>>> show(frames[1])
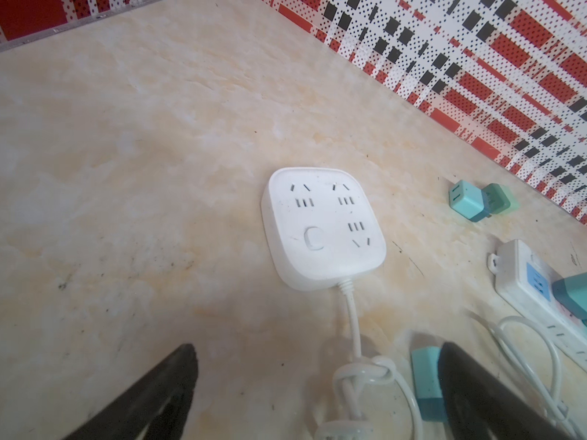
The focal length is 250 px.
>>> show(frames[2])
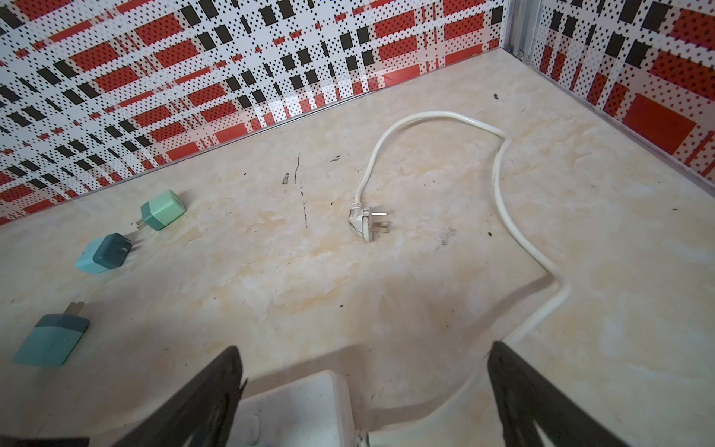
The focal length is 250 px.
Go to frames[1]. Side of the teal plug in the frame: right.
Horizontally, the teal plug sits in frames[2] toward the left.
